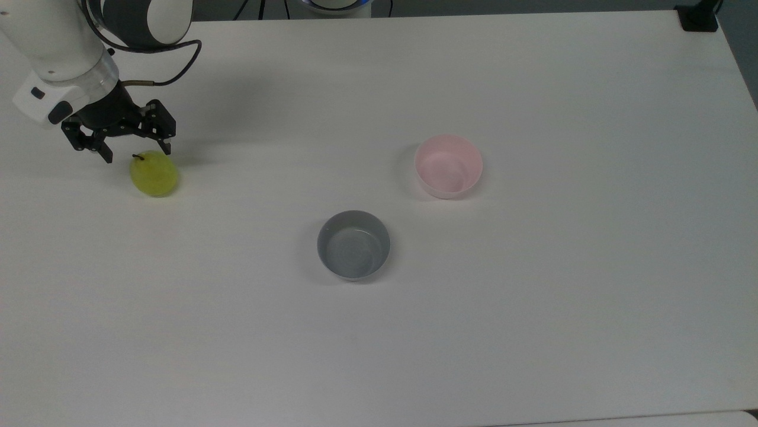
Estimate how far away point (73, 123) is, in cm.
76.6
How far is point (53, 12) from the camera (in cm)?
57.6
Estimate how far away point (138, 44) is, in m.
0.61
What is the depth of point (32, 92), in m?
0.66
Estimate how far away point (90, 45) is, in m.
0.64
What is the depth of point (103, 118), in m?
0.72
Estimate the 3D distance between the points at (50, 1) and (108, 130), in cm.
22.9
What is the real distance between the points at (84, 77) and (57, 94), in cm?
3.9
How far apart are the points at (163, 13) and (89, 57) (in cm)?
12.6
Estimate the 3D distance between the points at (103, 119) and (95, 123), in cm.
1.6
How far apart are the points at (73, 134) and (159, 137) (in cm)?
11.7
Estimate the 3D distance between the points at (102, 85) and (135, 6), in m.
0.14
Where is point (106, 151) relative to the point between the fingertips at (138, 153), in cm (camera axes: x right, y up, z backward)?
-4.2, 0.0, 2.1
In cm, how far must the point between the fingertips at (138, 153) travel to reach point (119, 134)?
6.6
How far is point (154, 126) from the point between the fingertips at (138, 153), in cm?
6.8
